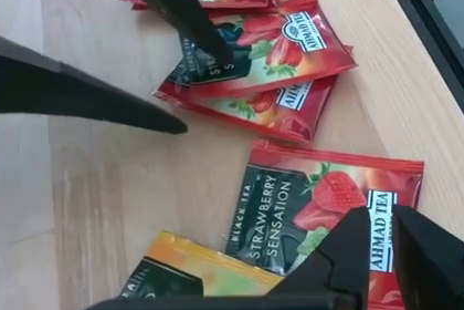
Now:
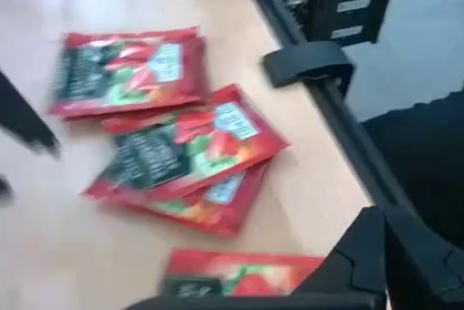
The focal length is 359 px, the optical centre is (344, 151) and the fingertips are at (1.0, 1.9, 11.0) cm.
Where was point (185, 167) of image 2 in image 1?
[242, 69]
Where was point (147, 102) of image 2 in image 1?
[212, 1]
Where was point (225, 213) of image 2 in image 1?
[297, 119]
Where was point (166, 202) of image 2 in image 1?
[234, 106]
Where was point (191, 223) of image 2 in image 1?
[263, 128]
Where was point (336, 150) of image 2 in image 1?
[423, 58]
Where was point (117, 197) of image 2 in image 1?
[185, 96]
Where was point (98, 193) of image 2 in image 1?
[169, 88]
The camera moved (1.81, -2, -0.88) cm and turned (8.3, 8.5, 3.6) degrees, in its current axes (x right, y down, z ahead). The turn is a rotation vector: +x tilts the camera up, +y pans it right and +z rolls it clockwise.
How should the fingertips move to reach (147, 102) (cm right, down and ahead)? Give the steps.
In image 1: (212, 1)
Lens distortion: small
With the camera's turn undone = (212, 1) rotated by (-8.3, -8.5, -3.6) degrees = (148, 61)
Parallax in y = 61 - 102 = -41 px
Pixels from centre = 61 - 151 = -90 px
Depth = (focal length · move down - pixels from centre · move ahead) / parallax = (359 · (-2) - (-90) · (-0.88)) / (-41) = (-718 - 79.2) / (-41) = -797.2 / (-41) = 19.4 cm
Right of the camera ≈ -10.8 cm
Down from the camera ≈ -2.7 cm
Offset = (right, down, depth) - fingertips = (-10.8, -2.7, 19.4) - (1.0, 1.9, 11.0) = (-11.8, -4.6, 8.4) cm
Would closing now pinch that exact spot? no
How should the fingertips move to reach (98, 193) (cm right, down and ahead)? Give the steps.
In image 1: (169, 88)
Lens distortion: small
With the camera's turn undone = (169, 88) rotated by (-8.3, -8.5, -3.6) degrees = (98, 151)
Parallax in y = 151 - 193 = -42 px
Pixels from centre = 151 - 151 = 0 px
Depth = (focal length · move down - pixels from centre · move ahead) / parallax = (359 · (-2) - 0 · (-0.88)) / (-42) = (-718 - 0) / (-42) = -718 / (-42) = 17.1 cm
Right of the camera ≈ -11.9 cm
Down from the camera ≈ 2.0 cm
Offset = (right, down, depth) - fingertips = (-11.9, 2.0, 17.1) - (1.0, 1.9, 11.0) = (-12.9, 0.1, 6.1) cm
Would closing now pinch that exact spot? no
